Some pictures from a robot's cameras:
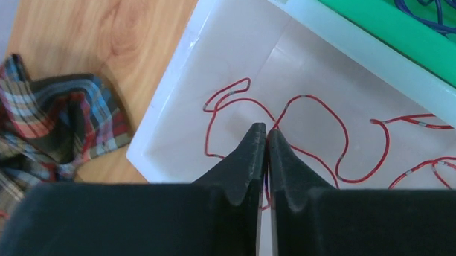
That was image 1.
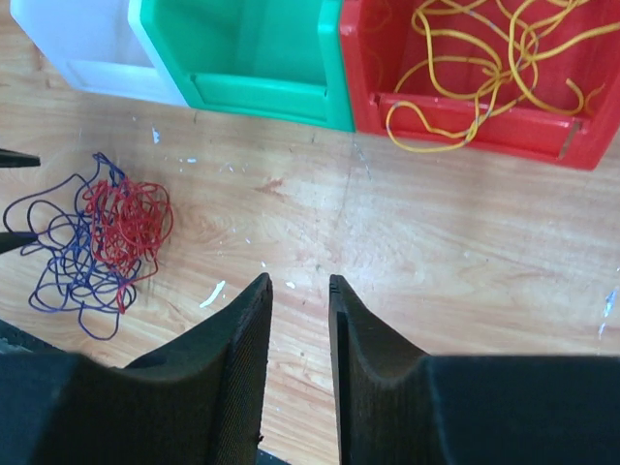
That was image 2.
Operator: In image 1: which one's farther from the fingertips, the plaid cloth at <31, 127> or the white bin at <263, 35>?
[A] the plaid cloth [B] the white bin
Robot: [A] the plaid cloth
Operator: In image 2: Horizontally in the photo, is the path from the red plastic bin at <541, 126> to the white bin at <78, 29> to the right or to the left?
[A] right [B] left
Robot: [B] left
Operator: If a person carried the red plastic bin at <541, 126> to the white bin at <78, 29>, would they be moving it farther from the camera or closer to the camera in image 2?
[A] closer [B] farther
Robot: [B] farther
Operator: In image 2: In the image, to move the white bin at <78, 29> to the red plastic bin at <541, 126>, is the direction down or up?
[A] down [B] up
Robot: [A] down
